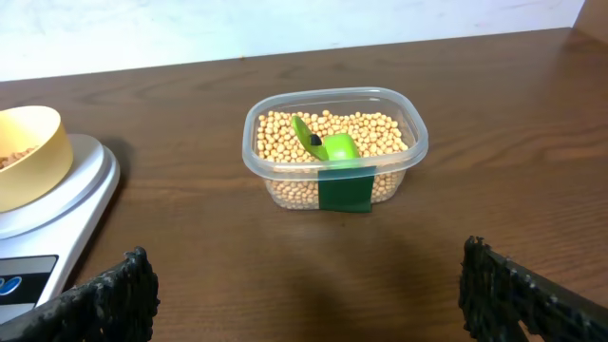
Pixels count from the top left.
1. From the camera, how far is the scale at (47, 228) in mm? A rough figure will do.
275mm
2. Is the scale found on the right side of the jaws from the camera's view?
No
3. Does the end effector need a leftward or rightward shift to align with the yellow bowl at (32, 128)?
Left
